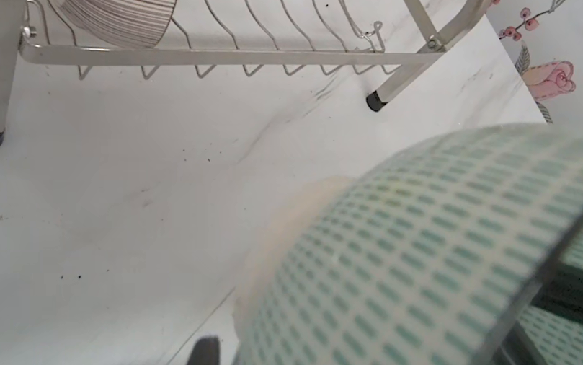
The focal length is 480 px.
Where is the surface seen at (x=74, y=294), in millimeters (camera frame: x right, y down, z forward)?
(-108, 50, 244)

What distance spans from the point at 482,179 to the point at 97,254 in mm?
229

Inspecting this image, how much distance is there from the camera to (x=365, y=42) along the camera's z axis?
18.62 inches

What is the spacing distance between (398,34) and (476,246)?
1.601 ft

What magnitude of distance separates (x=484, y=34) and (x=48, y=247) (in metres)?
0.57

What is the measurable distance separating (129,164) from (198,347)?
213mm

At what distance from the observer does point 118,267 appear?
0.26 m

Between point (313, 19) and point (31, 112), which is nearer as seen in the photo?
point (31, 112)

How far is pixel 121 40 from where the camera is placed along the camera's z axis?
0.716 feet

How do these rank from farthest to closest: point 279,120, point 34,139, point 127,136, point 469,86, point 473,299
point 469,86, point 279,120, point 127,136, point 34,139, point 473,299

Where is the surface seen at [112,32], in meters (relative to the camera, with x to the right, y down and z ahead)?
(-0.083, -0.065, 0.212)

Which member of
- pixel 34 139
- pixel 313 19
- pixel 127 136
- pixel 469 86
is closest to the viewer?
pixel 34 139

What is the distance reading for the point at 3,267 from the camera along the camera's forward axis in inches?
9.04

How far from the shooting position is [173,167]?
30.1cm

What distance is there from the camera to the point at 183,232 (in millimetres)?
289

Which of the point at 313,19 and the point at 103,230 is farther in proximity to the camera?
the point at 313,19

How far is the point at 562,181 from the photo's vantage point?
0.210 ft

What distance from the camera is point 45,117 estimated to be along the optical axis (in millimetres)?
265

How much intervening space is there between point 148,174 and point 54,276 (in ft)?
0.24

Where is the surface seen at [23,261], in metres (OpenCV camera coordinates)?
(-0.130, 0.034, 0.235)

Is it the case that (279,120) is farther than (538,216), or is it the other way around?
(279,120)

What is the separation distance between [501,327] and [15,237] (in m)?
0.24

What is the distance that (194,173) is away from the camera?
308 millimetres
